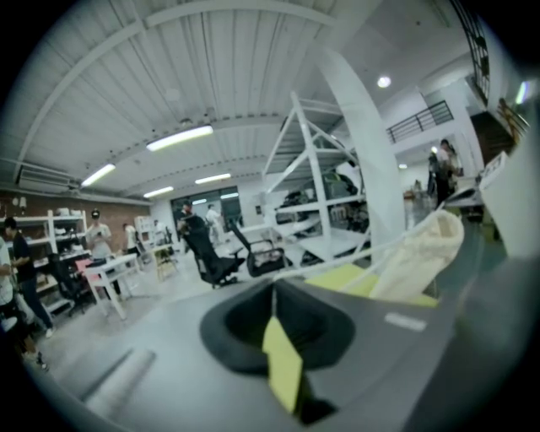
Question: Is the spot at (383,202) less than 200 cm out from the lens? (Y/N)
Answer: Y

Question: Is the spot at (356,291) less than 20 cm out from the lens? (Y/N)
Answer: N

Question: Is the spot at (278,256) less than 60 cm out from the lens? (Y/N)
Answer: N

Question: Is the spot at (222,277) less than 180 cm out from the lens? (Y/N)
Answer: Y

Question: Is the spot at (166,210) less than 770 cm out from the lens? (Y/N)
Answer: Y

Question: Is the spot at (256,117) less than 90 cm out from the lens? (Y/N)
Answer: N

